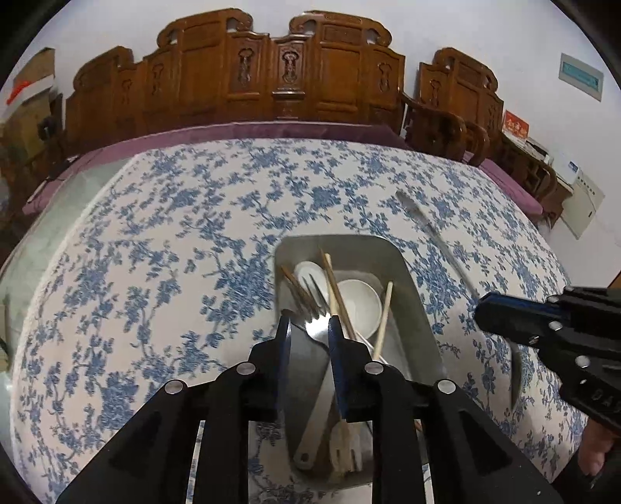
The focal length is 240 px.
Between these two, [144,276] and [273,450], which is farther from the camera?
[144,276]

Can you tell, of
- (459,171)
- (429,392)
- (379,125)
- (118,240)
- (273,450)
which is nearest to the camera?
(429,392)

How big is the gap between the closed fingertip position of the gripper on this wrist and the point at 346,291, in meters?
0.095

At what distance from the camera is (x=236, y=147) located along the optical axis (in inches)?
19.23

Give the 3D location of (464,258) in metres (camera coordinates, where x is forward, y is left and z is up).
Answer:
(0.308, -0.234, 0.009)

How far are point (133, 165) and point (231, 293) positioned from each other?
0.481 meters

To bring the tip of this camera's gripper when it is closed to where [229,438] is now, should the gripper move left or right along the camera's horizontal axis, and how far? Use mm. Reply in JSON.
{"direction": "left", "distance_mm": 21}

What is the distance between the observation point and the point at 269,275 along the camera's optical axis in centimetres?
25.8

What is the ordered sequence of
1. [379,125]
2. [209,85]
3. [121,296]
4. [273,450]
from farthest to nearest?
[379,125] → [209,85] → [121,296] → [273,450]

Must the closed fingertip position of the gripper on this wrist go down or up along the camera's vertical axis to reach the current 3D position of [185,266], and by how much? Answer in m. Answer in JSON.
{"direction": "up", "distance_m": 0.032}

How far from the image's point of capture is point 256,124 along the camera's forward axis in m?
0.937

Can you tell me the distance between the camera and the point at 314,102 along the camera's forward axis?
982 mm

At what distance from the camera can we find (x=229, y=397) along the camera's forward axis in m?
0.063

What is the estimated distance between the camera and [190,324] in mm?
209

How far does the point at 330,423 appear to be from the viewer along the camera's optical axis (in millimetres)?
150

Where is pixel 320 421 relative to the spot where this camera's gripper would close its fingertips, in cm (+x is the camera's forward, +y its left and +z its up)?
(1.6, -0.8, -8.0)

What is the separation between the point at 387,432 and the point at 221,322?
0.642ft

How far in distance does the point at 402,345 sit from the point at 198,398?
20.0cm

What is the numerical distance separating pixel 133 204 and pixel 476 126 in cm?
107.8

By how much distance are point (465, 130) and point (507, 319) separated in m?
0.824

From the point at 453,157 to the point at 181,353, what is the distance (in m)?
0.913

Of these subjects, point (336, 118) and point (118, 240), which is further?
point (336, 118)

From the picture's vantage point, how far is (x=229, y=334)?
0.208 meters

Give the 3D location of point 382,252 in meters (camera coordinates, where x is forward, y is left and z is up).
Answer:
(0.240, -0.075, 0.012)

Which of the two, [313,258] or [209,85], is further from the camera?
[209,85]

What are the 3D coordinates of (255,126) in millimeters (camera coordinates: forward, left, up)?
(916, 244, 608)

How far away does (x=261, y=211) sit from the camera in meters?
0.331
